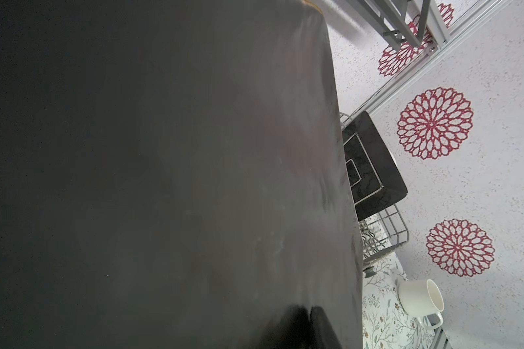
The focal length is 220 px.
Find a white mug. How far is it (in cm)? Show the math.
Pixel: (421, 299)
Edge pixels: (402, 305), (443, 303)
Span in pixels = sqrt((443 - 402)^2 + (305 - 303)^2) = 41 px
Real span: about 11.3 cm
Depth = focal length * real span / span in pixels = 220 * 11.3 / 41 = 60.6 cm
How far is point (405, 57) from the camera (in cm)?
68.3
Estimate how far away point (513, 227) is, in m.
0.607
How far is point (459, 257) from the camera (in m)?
0.698
